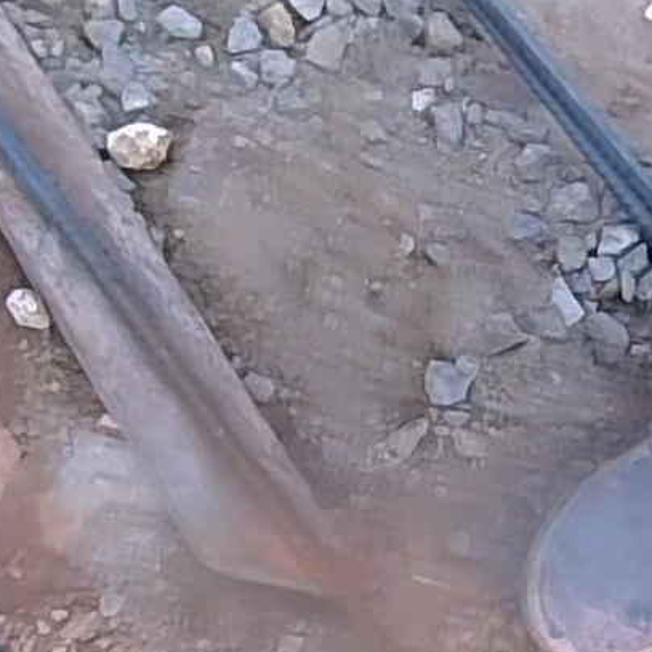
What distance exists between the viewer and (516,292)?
645 mm

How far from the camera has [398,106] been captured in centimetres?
69.1

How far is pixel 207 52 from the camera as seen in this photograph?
705 mm

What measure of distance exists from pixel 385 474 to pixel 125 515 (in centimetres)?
16.4

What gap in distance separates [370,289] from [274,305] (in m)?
0.064

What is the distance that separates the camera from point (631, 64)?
0.703m

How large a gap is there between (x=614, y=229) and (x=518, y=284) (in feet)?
0.242

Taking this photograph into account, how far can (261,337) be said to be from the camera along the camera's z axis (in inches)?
25.03

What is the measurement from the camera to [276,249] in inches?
25.45

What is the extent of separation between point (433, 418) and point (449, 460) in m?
0.029

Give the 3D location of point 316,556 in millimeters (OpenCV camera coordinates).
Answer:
(-5, 133, 549)

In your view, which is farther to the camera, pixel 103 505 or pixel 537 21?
pixel 537 21

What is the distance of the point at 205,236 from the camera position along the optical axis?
65.2 cm

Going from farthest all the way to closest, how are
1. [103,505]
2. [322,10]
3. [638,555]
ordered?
[322,10], [103,505], [638,555]

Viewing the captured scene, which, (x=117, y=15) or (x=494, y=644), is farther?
(x=117, y=15)

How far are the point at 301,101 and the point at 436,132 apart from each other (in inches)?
3.76

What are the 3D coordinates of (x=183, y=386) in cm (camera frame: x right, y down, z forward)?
(-8.3, 3.7, 57.4)

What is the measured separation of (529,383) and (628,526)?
117mm

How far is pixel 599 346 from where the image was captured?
2.065 feet

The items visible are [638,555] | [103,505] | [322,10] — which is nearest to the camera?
[638,555]

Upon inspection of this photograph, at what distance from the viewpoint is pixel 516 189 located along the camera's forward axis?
0.664 metres

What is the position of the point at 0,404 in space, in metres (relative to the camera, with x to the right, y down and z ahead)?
(-0.203, 0.050, 0.618)

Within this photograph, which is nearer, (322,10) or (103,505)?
(103,505)
